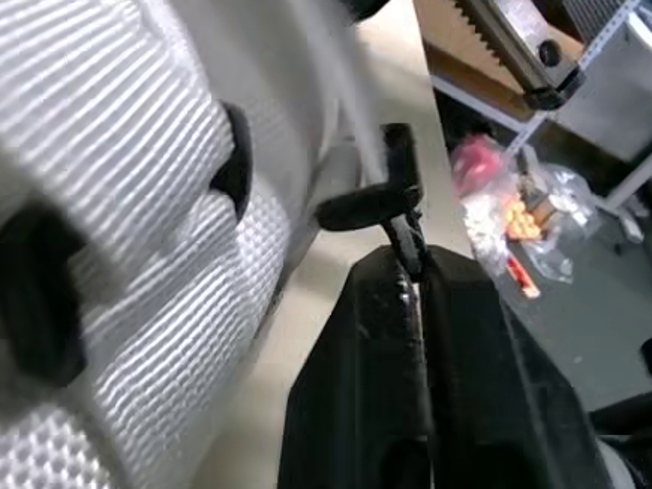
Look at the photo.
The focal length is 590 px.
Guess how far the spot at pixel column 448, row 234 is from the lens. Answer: ~203mm
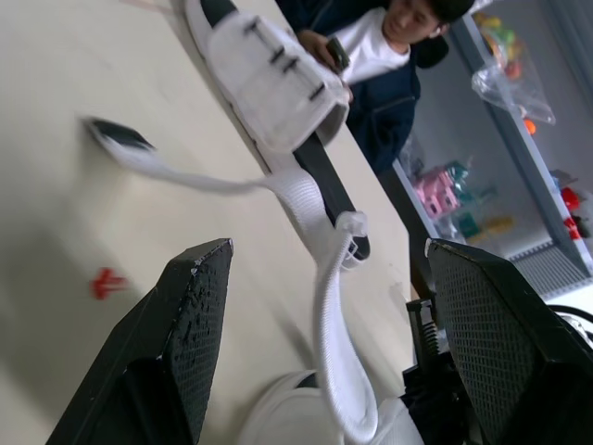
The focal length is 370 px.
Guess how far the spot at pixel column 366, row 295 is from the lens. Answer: ~367mm
